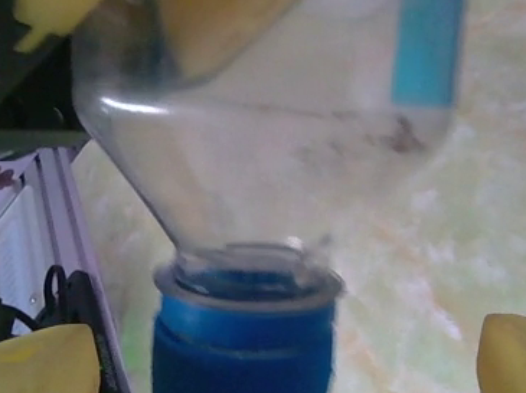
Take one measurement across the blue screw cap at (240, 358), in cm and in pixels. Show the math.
Physical span ≈ 2.8 cm
Edge pixels: (153, 358), (332, 360)
Span in pixels = sqrt((332 - 153)^2 + (360 - 358)^2) = 179 px
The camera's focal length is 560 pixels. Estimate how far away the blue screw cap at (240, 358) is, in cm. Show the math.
Distance = focal length * physical span / span in pixels = 560 * 2.8 / 179 = 8.8 cm
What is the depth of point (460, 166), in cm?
28.2
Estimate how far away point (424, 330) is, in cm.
25.7
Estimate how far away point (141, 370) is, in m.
0.368
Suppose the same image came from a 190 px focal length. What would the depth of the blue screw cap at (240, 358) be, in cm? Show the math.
Distance = focal length * physical span / span in pixels = 190 * 2.8 / 179 = 3.0 cm
